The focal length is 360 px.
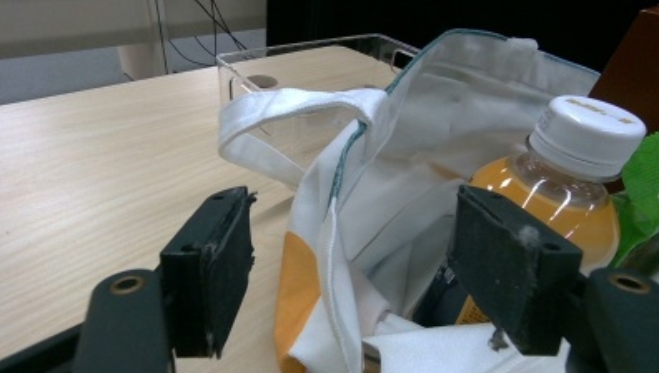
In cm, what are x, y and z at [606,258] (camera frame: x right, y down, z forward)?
(10.5, 2.8, 13.8)

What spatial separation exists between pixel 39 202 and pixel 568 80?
437 millimetres

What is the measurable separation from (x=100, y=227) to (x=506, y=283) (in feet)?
0.961

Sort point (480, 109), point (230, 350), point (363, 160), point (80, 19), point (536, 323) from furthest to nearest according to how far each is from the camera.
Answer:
point (80, 19) > point (480, 109) > point (230, 350) > point (363, 160) > point (536, 323)

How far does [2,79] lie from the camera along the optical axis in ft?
5.876

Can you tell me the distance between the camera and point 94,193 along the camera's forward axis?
0.303 m

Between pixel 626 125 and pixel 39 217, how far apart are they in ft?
1.186

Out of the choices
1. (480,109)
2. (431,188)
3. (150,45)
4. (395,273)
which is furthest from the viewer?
(150,45)

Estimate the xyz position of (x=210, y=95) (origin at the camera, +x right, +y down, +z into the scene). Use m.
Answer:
(-0.158, -0.121, 0.477)

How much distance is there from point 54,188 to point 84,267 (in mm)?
101

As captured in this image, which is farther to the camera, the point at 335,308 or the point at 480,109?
the point at 480,109

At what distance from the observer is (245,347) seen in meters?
0.218

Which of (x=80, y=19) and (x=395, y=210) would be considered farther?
(x=80, y=19)

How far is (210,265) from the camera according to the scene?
0.070 meters

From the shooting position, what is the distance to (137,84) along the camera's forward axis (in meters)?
0.481

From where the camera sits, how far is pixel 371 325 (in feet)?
0.597

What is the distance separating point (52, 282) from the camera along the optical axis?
0.233 metres

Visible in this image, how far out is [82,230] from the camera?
0.270 m

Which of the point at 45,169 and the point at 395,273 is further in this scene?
the point at 45,169

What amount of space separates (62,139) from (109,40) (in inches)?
53.19

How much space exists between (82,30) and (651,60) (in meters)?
1.700

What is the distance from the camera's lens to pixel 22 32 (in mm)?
1241

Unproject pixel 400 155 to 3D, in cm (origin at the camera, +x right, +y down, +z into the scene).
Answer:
(5.9, -2.6, 30.3)
